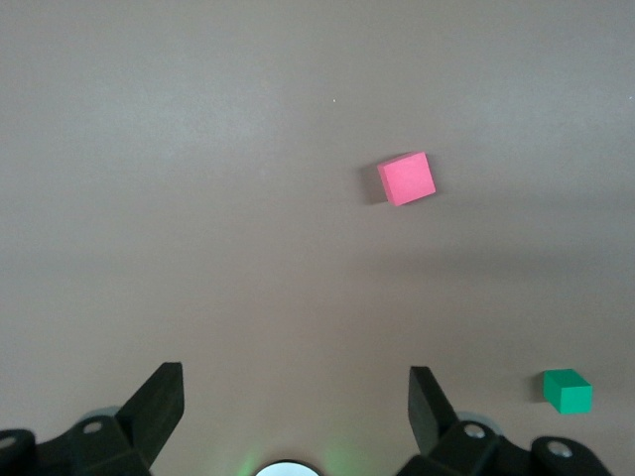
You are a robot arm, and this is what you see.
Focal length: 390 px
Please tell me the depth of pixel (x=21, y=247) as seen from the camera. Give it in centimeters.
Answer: Roughly 62.6 centimetres.
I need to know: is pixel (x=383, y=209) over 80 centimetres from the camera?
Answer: Nope.
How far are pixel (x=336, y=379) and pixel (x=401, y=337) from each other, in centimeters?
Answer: Roughly 13.5 centimetres.
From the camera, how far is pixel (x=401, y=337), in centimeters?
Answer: Roughly 65.3 centimetres.
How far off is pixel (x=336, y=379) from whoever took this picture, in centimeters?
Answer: Roughly 67.3 centimetres.
